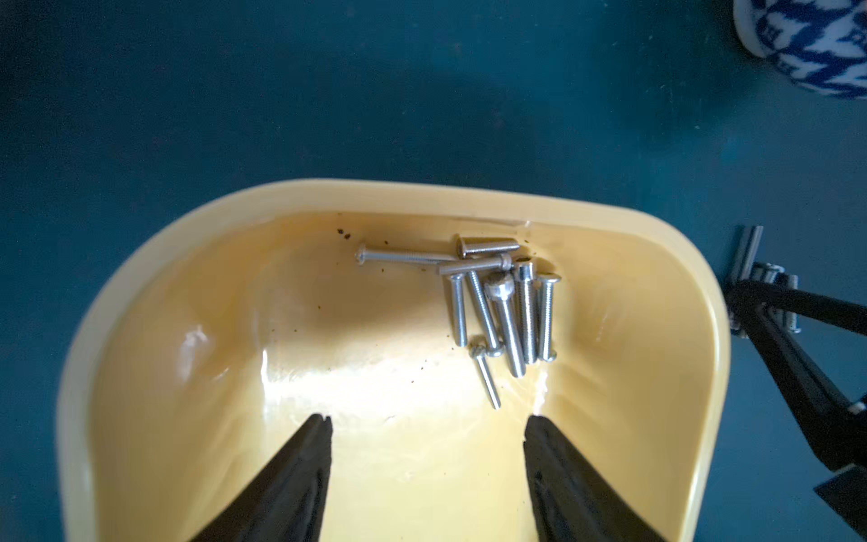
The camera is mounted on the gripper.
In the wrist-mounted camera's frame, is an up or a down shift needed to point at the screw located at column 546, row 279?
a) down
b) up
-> b)
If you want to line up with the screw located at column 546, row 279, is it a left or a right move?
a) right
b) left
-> a)
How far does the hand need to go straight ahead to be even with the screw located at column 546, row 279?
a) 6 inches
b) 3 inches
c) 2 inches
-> c)
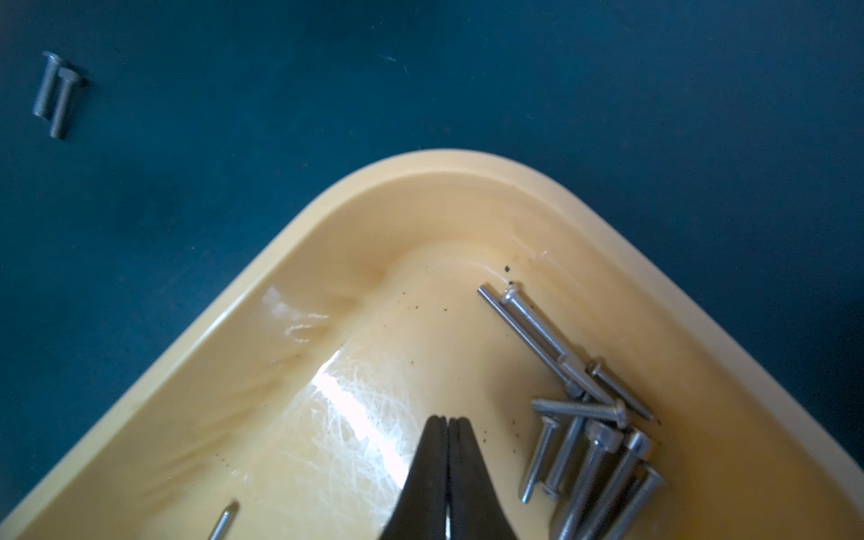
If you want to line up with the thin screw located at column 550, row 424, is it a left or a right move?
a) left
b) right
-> b)
